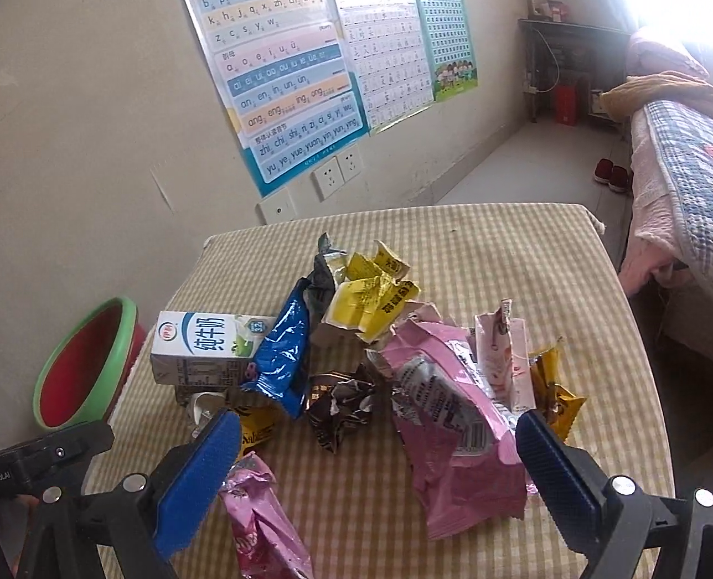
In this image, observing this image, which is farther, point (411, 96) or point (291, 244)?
point (411, 96)

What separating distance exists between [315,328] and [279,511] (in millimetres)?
144

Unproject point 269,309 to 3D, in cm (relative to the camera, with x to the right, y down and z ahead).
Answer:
(-9.3, 2.0, 35.7)

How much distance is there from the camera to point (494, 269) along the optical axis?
0.313m

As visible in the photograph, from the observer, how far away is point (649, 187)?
0.354 meters

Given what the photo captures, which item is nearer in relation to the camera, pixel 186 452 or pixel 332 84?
pixel 186 452

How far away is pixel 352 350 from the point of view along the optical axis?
0.289m

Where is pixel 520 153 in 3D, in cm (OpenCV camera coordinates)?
(82.9, -72.4, 151.0)

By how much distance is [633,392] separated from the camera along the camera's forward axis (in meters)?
0.181

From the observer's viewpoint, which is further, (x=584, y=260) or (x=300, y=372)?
(x=584, y=260)

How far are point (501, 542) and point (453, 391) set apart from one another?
0.103 m

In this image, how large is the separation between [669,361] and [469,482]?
39.5 centimetres

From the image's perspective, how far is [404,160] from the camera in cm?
108.5

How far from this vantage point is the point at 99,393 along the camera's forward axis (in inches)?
11.79

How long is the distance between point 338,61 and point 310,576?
984 millimetres

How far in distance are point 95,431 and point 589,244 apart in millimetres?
452

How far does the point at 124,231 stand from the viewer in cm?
53.0

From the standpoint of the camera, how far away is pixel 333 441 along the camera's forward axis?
21.1cm

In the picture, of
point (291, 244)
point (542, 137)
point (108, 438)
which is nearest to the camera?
point (108, 438)

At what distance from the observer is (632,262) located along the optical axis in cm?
31.3

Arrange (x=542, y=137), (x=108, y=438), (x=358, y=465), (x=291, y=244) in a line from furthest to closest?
(x=542, y=137) → (x=291, y=244) → (x=358, y=465) → (x=108, y=438)

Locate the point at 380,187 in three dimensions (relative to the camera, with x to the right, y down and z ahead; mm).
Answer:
(71, -321, 1040)

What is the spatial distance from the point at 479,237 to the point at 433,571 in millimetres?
320
